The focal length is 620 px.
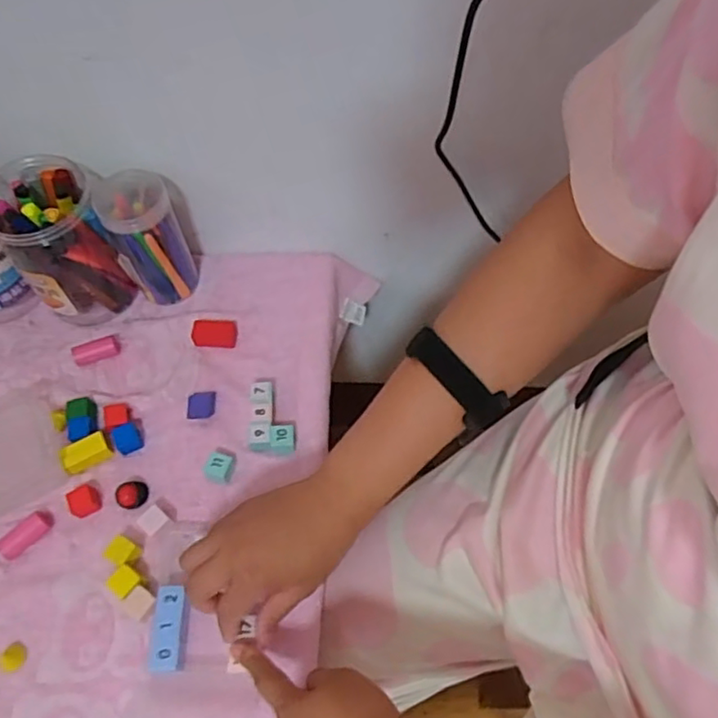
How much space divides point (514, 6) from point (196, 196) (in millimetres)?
360

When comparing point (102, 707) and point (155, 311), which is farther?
point (155, 311)

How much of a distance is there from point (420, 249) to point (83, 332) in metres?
0.375

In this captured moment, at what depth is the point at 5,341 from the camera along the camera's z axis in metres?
0.673

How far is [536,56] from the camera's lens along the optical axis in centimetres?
44.9

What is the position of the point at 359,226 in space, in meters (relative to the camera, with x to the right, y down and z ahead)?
(0.000, -0.140, 0.659)

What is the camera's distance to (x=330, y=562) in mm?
452

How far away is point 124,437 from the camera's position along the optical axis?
1.941ft

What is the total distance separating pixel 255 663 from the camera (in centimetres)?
45.5

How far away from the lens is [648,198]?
316 mm

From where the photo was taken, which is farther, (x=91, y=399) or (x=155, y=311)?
(x=155, y=311)

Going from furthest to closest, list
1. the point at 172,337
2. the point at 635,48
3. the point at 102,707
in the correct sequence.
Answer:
1. the point at 172,337
2. the point at 102,707
3. the point at 635,48

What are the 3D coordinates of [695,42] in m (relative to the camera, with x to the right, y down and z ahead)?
(0.142, -0.133, 0.263)

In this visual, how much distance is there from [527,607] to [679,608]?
149 mm

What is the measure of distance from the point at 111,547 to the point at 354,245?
0.385 meters

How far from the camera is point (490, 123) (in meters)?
0.505

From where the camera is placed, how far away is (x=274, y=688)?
43.2cm

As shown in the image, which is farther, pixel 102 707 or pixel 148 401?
pixel 148 401

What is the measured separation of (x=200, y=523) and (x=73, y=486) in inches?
5.13

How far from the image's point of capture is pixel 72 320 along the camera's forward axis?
67.7 cm

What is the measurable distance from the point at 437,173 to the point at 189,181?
0.244m

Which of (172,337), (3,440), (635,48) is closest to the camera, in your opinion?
(635,48)

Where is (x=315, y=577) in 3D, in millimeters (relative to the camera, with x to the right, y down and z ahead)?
(-32, 159, 453)
